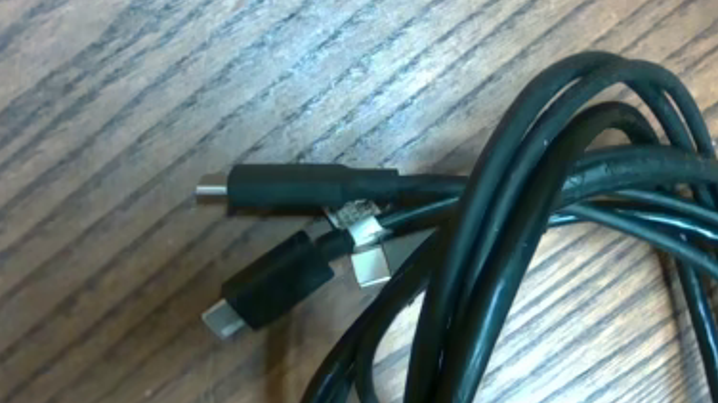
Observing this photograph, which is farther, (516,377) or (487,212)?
(516,377)

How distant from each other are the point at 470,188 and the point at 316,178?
0.177 feet

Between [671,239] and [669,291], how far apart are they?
0.028 m

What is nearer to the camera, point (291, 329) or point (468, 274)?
point (468, 274)

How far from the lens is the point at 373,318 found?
0.126 meters

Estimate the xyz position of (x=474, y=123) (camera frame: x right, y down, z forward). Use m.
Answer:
(0.027, -0.018, 0.144)

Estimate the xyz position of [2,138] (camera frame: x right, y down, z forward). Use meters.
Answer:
(-0.070, -0.012, 0.133)

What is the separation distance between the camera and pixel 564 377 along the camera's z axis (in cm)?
14.6

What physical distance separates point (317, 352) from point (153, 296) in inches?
1.44

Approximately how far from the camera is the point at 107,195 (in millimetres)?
135

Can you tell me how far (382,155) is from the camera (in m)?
0.141

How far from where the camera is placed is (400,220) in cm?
13.4

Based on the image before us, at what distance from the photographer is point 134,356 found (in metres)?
0.136

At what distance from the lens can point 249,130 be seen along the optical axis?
0.138 m

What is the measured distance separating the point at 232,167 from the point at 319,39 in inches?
1.33

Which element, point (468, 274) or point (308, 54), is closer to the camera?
point (468, 274)

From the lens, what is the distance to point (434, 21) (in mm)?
143

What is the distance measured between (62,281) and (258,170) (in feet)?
0.150

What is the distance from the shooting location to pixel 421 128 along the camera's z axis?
142 millimetres

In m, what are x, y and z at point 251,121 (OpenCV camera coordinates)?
(-0.023, -0.017, 0.138)

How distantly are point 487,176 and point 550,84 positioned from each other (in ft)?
0.065
